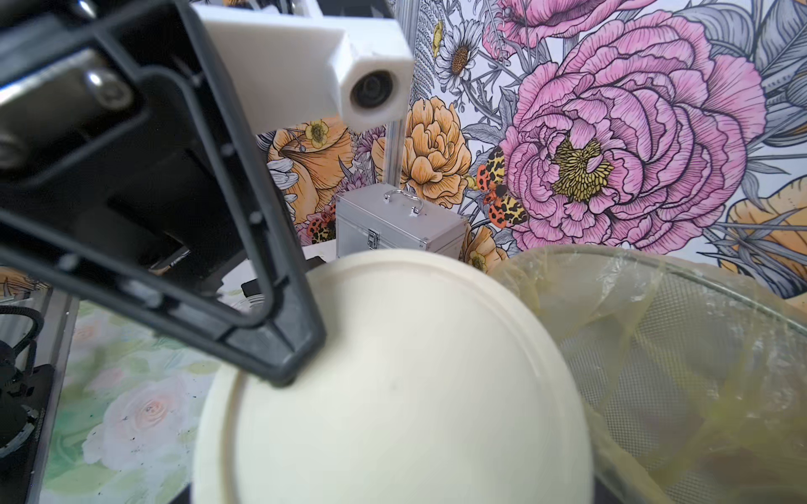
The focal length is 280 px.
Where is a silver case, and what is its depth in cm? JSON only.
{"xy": [379, 221], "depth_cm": 56.7}
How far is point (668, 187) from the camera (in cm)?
39.4
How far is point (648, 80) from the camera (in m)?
0.380
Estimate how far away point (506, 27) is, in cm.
50.5
